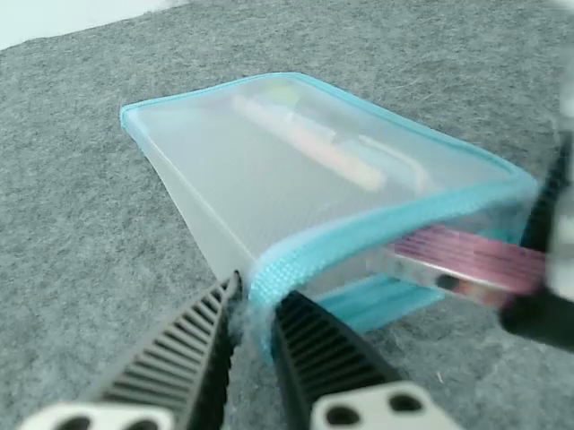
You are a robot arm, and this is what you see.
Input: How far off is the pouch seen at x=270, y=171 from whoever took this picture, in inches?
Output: 8.8 inches.
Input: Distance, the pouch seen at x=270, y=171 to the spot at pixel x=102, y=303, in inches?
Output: 4.4 inches.
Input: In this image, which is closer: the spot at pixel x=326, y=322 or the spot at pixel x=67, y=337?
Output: The spot at pixel x=326, y=322.
